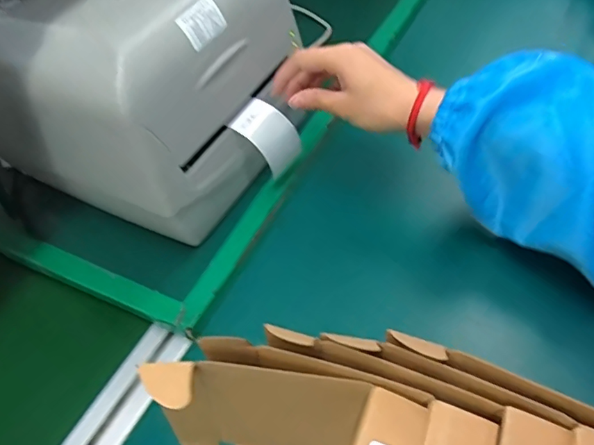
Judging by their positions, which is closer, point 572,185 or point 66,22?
point 572,185

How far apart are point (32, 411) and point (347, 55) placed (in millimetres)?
554

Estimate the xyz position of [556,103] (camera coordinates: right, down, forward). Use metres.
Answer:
(0.170, -0.079, 0.335)

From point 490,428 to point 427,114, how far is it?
0.23 metres

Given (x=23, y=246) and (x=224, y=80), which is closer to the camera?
(x=224, y=80)

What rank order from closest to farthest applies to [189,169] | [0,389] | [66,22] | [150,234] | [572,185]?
[572,185] < [66,22] < [189,169] < [150,234] < [0,389]

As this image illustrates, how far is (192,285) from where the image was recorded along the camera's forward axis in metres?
0.42

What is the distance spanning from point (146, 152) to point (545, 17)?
577 mm

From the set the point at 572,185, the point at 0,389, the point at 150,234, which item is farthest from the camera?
the point at 0,389

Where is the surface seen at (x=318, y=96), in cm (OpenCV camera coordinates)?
(1.7, -10.1, 40.8)

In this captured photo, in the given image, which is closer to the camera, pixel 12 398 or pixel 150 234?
pixel 150 234

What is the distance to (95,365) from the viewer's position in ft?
2.25

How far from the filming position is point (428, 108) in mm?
372

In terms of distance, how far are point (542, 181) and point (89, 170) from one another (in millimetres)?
337

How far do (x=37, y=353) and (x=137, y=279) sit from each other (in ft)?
1.03

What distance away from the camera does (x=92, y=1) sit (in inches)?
14.50

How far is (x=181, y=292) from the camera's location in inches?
16.30

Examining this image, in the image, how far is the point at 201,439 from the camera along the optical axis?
1.057ft

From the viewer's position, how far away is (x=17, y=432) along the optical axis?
59.3 cm

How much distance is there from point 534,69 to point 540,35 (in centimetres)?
42.2

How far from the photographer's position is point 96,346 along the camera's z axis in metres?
0.70

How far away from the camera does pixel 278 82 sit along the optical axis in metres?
0.42

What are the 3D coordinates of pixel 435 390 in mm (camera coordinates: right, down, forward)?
(59, 71, 216)
